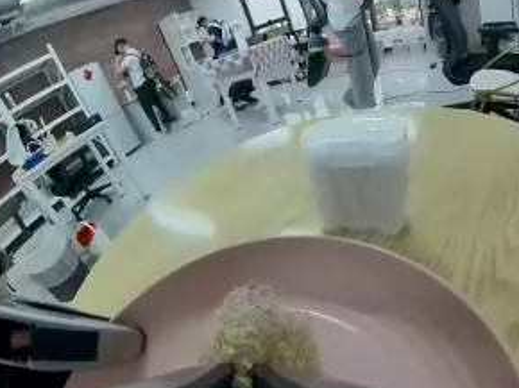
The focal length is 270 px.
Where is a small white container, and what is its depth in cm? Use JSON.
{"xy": [358, 172], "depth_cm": 16.0}
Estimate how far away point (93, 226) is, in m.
1.80
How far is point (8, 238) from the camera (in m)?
2.84
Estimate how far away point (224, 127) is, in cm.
336.2
